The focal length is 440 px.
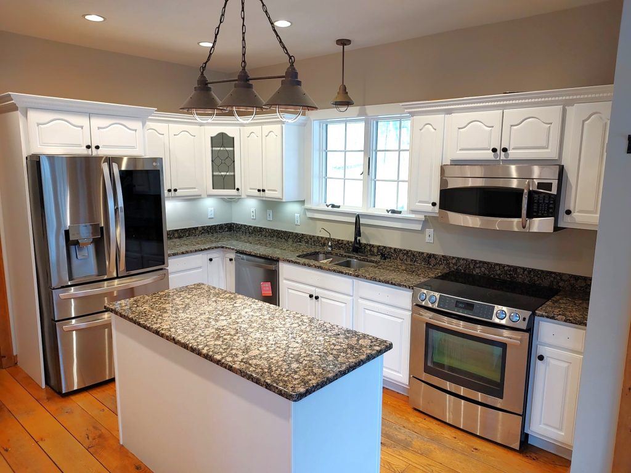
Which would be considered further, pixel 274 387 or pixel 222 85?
pixel 222 85

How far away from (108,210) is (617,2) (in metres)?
3.56

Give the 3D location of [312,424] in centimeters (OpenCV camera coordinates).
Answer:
(-1, 69, 161)

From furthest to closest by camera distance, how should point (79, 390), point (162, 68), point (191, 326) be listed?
1. point (162, 68)
2. point (79, 390)
3. point (191, 326)

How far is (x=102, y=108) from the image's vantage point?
3.31 metres

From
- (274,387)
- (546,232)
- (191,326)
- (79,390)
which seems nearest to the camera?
(274,387)

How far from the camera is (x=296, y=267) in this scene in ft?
12.3

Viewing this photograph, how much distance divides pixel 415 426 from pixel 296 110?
2.17m

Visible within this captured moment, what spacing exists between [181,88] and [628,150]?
153 inches

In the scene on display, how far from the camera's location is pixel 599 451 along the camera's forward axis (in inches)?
84.7

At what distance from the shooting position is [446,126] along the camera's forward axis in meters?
3.05

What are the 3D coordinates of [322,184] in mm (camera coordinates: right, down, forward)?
(69, -510, 4320)

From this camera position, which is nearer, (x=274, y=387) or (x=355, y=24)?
(x=274, y=387)

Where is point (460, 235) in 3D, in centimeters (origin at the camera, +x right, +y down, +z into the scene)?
(111, -1, 337)

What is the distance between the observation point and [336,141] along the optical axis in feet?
13.7

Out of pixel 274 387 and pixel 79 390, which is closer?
pixel 274 387

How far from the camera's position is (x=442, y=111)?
3043mm

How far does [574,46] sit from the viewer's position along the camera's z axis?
2777 millimetres

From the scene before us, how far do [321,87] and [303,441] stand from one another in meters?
3.29

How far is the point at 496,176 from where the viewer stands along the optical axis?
282 centimetres

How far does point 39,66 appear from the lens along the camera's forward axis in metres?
3.55

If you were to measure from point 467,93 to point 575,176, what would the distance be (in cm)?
104

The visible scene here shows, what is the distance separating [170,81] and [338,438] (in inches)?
152
